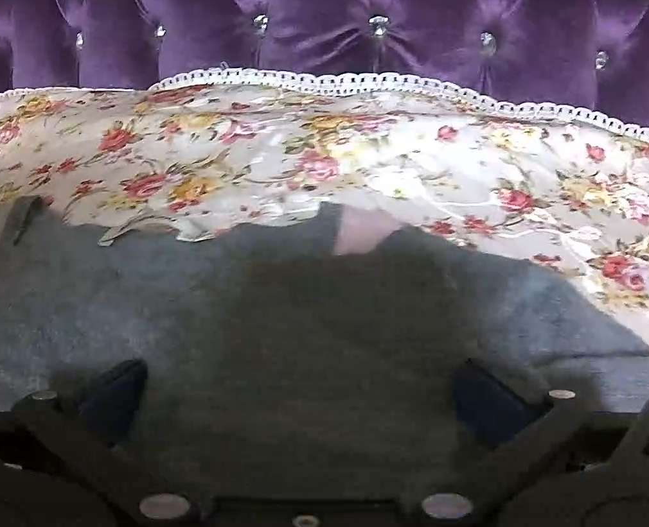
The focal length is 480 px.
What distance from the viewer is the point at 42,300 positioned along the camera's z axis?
0.576 ft

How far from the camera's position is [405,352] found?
6.04 inches

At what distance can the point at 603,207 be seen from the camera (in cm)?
23.8

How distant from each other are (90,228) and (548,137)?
0.888 feet

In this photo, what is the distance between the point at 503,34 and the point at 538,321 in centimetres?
26.2

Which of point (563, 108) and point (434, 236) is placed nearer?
point (434, 236)

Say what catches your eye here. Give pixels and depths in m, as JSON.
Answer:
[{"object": "pale tag", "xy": [358, 235], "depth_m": 0.198}]

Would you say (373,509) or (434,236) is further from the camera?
(434,236)

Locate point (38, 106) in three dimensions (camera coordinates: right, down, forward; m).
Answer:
(-0.235, -0.129, 0.330)

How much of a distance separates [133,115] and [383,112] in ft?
0.566

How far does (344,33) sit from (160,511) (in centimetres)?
36.1

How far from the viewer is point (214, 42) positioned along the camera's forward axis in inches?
14.65

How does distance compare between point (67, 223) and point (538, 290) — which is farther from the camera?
point (67, 223)

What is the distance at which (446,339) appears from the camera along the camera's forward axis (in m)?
0.156

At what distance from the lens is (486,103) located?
0.350 meters

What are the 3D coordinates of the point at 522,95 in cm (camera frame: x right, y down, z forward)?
(15.8, -13.3, 34.2)

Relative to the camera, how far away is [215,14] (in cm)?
36.0

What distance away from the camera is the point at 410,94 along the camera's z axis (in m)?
0.335
